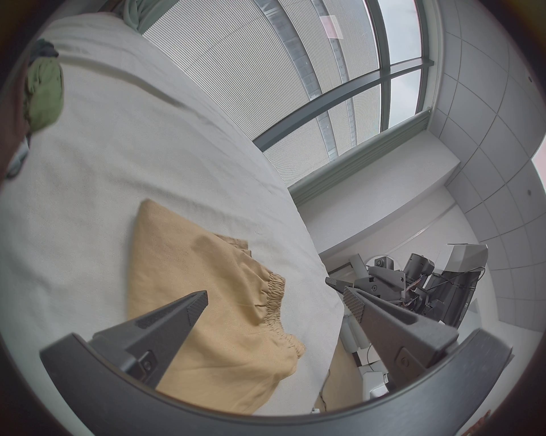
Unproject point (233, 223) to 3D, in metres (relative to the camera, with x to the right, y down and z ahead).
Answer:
(-0.087, 0.011, 0.319)

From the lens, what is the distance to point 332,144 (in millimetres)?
1544

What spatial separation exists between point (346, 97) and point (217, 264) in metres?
1.649

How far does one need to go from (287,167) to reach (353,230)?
3.885 feet

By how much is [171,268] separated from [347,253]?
2.663 meters

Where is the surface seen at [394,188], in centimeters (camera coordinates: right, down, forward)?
(167.3, -40.8, 164.1)

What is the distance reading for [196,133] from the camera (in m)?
0.365

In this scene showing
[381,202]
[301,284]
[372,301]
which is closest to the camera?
[372,301]

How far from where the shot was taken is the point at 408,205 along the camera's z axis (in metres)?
1.665

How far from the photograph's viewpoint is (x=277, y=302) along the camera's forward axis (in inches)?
8.97

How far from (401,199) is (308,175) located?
1335 mm

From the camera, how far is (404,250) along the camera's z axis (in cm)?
194.9

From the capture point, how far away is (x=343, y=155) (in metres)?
1.636

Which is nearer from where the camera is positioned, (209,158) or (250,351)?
(250,351)

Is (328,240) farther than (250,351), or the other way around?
(328,240)

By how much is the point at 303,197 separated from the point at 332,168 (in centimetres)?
55.9

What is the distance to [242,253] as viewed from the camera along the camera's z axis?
237mm

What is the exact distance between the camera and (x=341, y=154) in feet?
5.610

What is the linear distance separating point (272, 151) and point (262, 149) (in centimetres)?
13.2

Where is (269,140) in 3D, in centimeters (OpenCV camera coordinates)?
(-2.5, -71.9, 126.2)

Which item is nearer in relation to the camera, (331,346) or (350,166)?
(331,346)

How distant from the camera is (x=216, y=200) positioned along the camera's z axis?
305mm

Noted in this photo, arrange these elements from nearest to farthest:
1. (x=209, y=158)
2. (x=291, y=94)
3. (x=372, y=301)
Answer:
(x=372, y=301) → (x=209, y=158) → (x=291, y=94)
